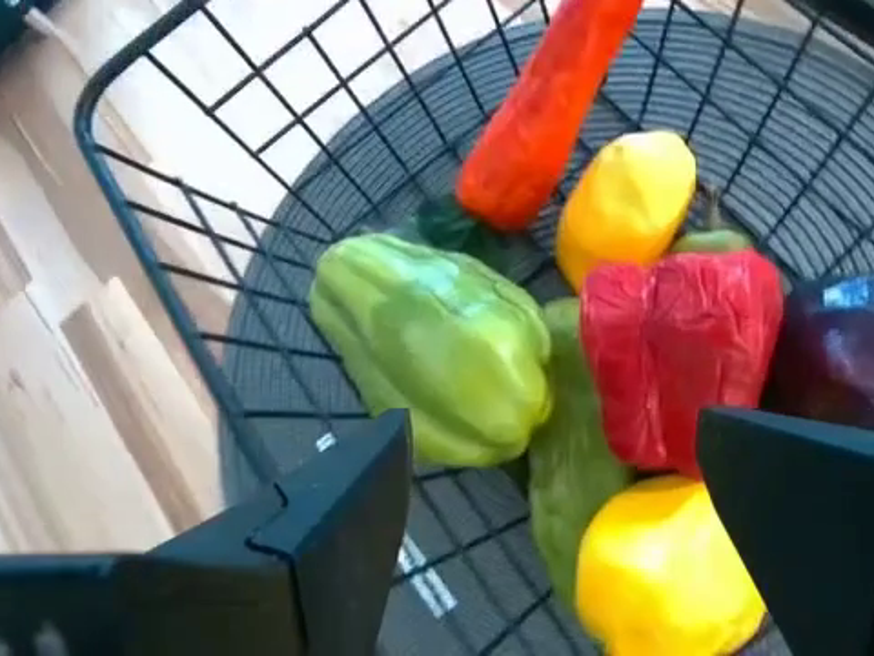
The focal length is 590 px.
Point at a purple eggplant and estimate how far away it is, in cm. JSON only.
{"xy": [869, 348], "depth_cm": 18.9}
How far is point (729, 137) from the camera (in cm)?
28.1
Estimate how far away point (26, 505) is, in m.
0.307
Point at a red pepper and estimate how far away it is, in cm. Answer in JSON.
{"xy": [674, 356], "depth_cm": 18.3}
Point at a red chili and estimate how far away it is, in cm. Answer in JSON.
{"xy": [547, 101], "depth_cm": 23.5}
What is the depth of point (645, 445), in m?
0.191
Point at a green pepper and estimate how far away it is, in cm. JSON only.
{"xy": [434, 347], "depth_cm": 18.9}
